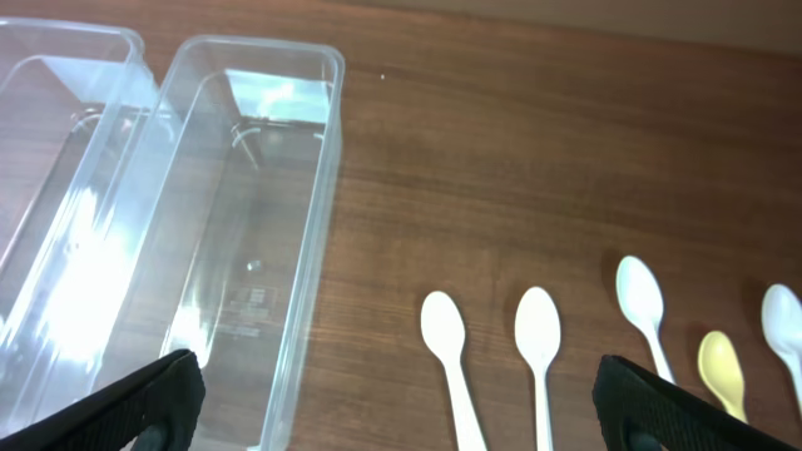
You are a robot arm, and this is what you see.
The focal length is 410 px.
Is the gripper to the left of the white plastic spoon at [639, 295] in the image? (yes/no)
yes
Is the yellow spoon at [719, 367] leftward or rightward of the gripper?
right
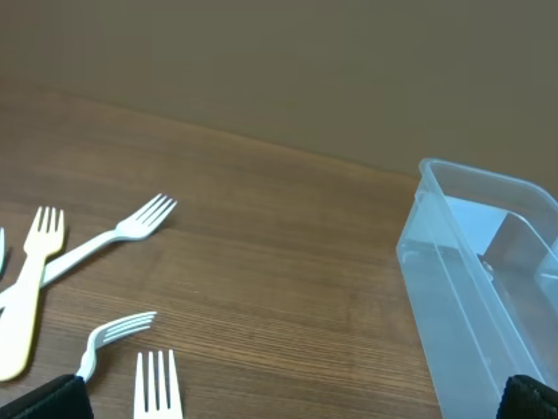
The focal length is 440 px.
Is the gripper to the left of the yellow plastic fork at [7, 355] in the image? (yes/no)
no
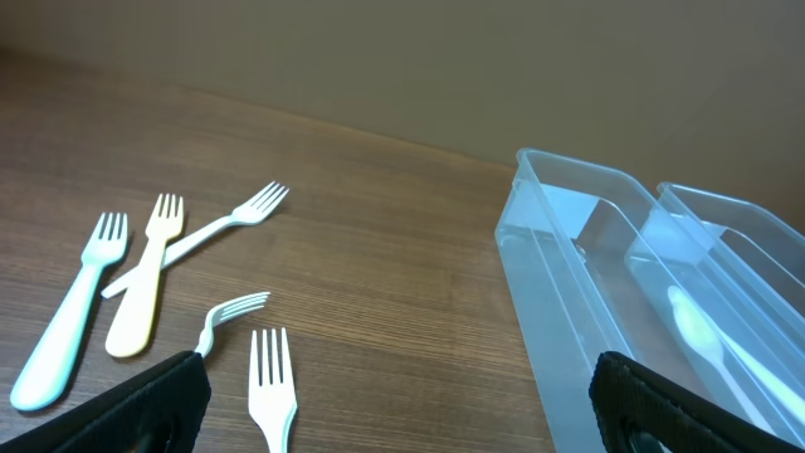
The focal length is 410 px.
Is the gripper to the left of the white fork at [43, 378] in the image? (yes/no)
no
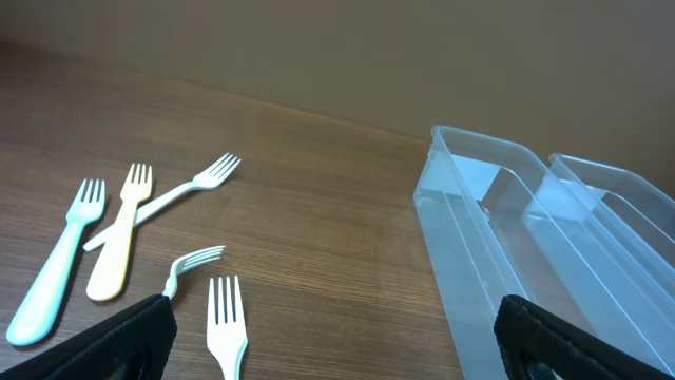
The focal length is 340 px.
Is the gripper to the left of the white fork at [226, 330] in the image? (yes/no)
no
